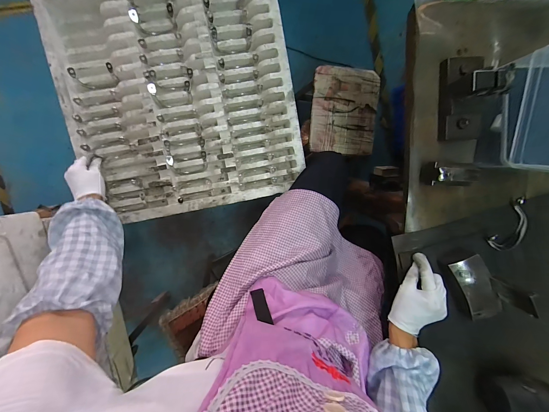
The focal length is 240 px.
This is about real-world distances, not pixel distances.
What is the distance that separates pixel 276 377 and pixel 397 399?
0.259m

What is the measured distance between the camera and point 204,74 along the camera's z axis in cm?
59.4

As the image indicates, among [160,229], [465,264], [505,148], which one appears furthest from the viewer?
[160,229]

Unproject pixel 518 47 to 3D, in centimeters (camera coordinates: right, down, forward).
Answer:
(42.2, -27.5, 42.2)

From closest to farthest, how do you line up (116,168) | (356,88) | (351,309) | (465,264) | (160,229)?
(465,264) → (351,309) → (116,168) → (356,88) → (160,229)

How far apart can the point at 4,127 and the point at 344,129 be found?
154.3 cm

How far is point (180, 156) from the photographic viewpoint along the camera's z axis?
638 mm

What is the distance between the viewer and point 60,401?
0.213m

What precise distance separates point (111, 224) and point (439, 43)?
687 millimetres

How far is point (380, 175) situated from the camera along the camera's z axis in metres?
0.736

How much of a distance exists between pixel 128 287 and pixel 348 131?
119.5cm

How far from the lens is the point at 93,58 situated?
601mm

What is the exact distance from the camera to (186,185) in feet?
2.146

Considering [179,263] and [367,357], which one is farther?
[179,263]

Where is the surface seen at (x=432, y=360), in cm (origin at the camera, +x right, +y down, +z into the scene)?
(25.8, 25.2, 39.8)

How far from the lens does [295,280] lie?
0.497 m

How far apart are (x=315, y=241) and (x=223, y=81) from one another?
441 millimetres

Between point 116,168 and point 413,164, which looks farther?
point 116,168

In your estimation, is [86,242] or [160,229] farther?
[160,229]

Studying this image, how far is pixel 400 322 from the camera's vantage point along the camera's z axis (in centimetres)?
42.9

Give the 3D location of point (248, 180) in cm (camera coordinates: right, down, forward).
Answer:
(-7.0, -6.8, 66.3)

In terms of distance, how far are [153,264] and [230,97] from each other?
941 millimetres

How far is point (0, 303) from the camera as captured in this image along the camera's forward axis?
38.3 cm
